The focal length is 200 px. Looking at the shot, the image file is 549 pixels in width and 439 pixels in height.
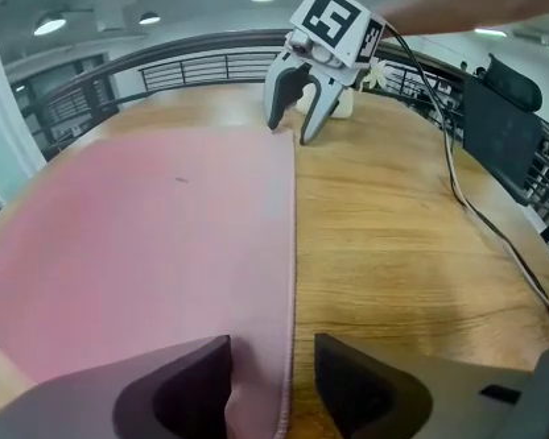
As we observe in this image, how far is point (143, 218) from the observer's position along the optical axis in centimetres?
14.4

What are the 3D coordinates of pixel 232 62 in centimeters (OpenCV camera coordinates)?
(-134.4, -522.5, 567.2)

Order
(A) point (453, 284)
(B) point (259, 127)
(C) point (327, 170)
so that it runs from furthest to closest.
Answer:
(B) point (259, 127), (C) point (327, 170), (A) point (453, 284)

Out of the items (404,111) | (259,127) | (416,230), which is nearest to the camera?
(416,230)

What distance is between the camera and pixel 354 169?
0.24 m

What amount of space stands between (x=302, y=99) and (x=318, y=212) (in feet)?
1.11

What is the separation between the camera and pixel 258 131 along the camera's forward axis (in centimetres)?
32.5

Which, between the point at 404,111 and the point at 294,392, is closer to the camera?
the point at 294,392

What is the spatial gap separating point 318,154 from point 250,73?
7450 mm

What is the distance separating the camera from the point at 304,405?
83 millimetres

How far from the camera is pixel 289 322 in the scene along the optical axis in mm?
105

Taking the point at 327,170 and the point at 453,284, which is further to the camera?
the point at 327,170

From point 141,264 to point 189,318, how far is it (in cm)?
5.4

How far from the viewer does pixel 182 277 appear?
11.7 centimetres

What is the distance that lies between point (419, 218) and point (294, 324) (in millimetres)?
171

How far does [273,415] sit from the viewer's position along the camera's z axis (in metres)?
0.07

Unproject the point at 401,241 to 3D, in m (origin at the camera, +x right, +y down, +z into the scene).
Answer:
(0.113, 0.018, 0.158)

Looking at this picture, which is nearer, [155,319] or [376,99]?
[155,319]

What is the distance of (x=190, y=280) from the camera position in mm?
116

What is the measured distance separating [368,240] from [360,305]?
61mm

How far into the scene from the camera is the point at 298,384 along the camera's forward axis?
3.30 inches

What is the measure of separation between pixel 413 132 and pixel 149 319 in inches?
22.39

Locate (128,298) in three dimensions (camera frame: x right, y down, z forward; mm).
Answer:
(-96, 50, 106)
